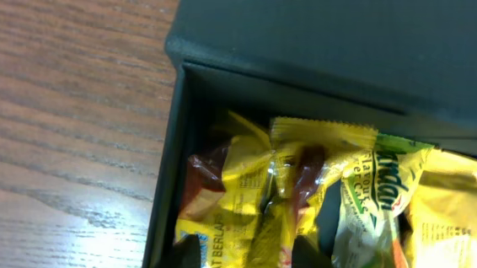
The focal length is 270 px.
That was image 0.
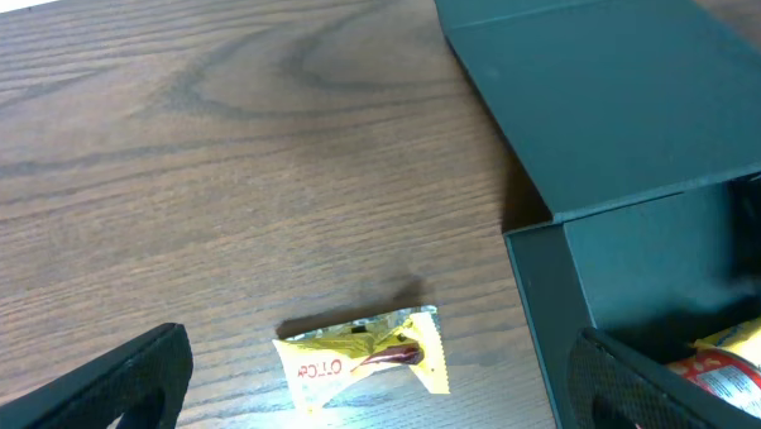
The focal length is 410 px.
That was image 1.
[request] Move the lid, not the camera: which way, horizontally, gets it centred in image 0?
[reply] left
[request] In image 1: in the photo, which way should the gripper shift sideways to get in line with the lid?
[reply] right
